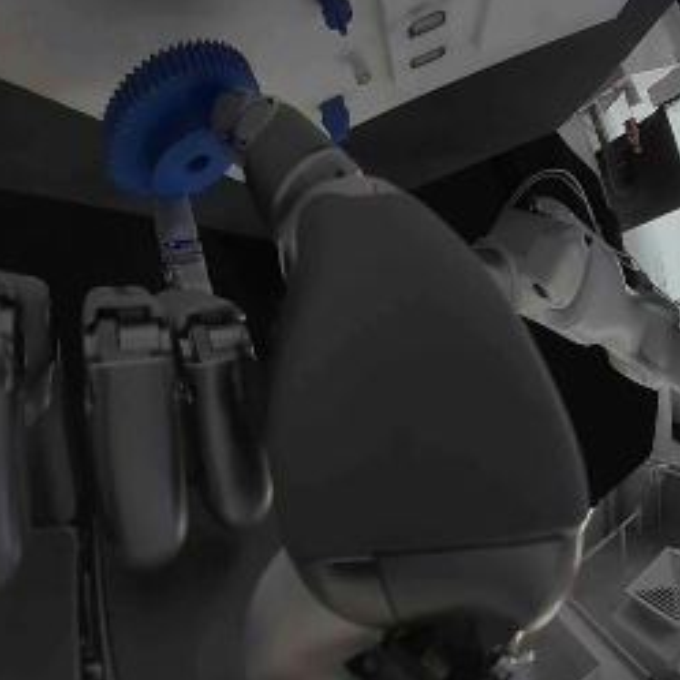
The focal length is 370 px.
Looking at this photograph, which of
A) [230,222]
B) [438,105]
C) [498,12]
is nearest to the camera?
[498,12]

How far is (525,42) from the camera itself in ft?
0.775

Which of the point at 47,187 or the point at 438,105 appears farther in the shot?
the point at 438,105

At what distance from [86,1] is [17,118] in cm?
8.3

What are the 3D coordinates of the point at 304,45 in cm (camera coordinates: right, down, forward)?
(-1.6, -12.9, 17.3)

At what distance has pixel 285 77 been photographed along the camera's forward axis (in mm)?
196

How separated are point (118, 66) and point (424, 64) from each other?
0.193 metres

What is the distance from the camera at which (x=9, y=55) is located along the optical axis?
0.289 ft

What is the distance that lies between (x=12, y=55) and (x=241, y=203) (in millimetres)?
316

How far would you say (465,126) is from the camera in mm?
413

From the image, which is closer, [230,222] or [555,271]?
[555,271]

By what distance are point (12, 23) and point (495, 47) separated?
0.293 metres

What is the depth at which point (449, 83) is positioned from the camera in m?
0.272

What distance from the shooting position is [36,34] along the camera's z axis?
8.8 centimetres

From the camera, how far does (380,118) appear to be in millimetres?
312

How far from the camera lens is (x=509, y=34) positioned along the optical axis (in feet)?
0.694

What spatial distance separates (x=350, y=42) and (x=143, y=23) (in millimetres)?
120

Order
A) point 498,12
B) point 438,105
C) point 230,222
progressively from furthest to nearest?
1. point 230,222
2. point 438,105
3. point 498,12

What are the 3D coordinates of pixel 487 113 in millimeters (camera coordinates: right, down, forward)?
(184, -207, 388)

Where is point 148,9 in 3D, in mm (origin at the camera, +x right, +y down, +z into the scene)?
(-75, -105, 108)

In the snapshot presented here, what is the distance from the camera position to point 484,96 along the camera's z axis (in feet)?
1.108

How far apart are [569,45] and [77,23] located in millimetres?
391
